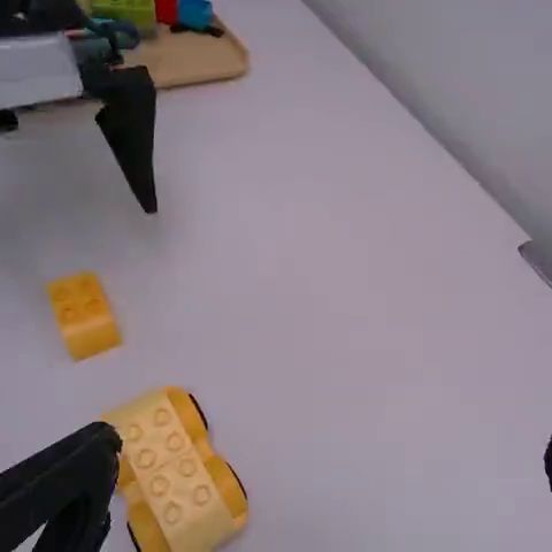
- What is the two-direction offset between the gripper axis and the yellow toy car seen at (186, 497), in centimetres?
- left 7.7 cm, down 13.1 cm
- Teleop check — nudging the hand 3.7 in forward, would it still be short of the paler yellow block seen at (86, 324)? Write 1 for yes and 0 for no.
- 1
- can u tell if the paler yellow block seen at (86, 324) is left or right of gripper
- left
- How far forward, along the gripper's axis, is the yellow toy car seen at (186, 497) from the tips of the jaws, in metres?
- 0.091 m
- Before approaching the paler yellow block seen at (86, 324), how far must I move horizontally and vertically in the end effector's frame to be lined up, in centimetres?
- left 16.0 cm, down 7.9 cm
